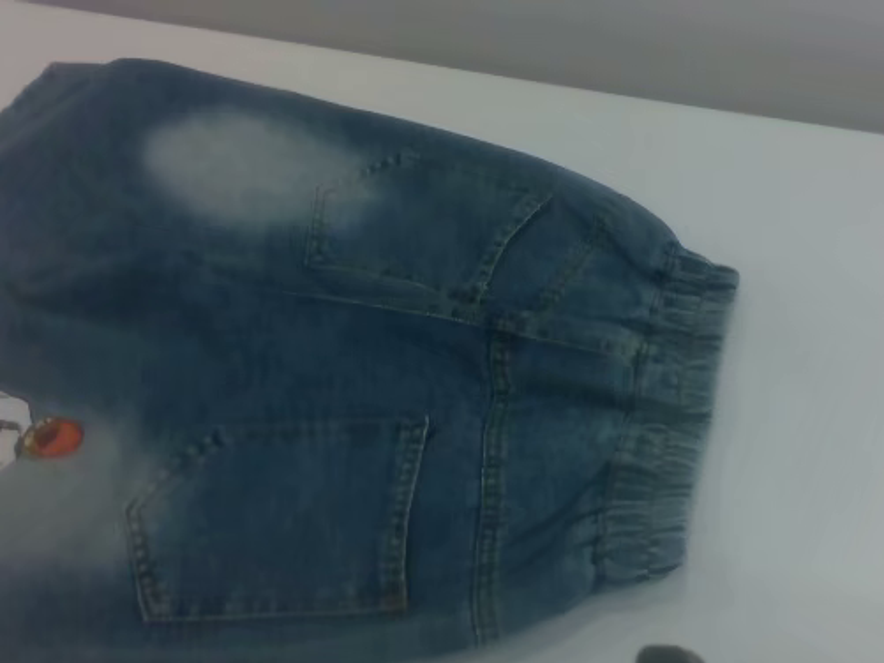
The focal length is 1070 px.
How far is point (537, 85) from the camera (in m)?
0.72
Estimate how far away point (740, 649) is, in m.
0.45
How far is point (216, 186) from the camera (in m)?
0.62
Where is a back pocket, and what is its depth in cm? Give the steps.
Pixel: (269, 521)
Edge pixels: (128, 527), (408, 514)
Apparent size = √((408 − 128)² + (527 − 514)²) = 280 px
Real size ≈ 12.4 cm
Distance from the camera = focal length × real size / apparent size = 1070 × 12.4 / 280 = 47.4 cm
